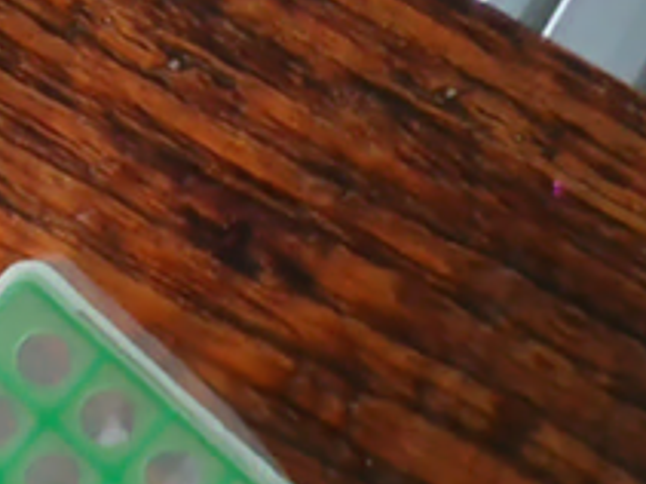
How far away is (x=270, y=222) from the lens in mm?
422

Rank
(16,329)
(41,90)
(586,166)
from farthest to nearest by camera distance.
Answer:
(586,166) > (41,90) > (16,329)

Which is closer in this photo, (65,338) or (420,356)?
(65,338)

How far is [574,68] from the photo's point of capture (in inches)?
17.14

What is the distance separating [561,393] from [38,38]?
0.192 m

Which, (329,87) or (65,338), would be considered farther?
(329,87)

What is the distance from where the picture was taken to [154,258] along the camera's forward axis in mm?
417

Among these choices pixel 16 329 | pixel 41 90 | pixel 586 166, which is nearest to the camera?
pixel 16 329

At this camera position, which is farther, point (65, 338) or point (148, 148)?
point (148, 148)

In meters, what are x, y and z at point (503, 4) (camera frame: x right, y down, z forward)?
(0.055, -0.073, 0.434)

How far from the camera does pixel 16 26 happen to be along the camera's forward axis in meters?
0.407

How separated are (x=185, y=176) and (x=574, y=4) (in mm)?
131

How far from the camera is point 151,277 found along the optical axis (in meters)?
0.417

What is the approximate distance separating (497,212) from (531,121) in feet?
0.098

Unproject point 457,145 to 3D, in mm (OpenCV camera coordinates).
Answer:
(41, -30, 430)

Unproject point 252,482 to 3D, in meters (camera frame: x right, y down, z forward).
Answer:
(-0.015, 0.049, 0.287)

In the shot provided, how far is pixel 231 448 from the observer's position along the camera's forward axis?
286 mm

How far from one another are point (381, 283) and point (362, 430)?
4.5cm

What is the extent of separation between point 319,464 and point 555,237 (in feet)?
0.327

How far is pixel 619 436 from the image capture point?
0.442 m

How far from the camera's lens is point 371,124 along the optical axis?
426 mm

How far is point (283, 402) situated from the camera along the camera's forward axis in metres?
0.425

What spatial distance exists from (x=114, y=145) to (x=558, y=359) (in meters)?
0.150
